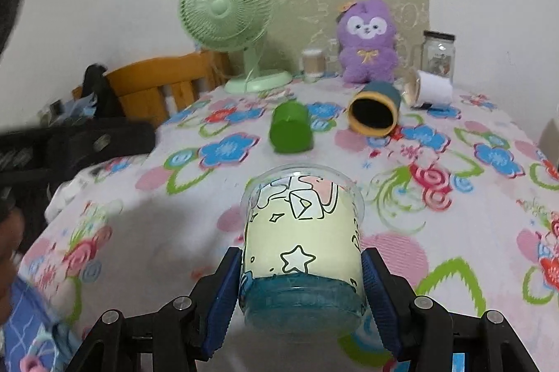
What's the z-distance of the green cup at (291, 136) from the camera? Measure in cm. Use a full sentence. The range from the camera to the green cup at (291, 136) is 28.8 cm.
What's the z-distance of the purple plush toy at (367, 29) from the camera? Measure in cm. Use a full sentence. The range from the camera to the purple plush toy at (367, 29) is 47.6 cm.
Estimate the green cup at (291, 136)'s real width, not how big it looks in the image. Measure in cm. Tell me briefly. The green cup at (291, 136) has a width of 4.6 cm.
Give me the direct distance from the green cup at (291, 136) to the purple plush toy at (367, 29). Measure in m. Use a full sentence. The actual distance between the green cup at (291, 136) and the purple plush toy at (367, 29) is close to 0.384 m.
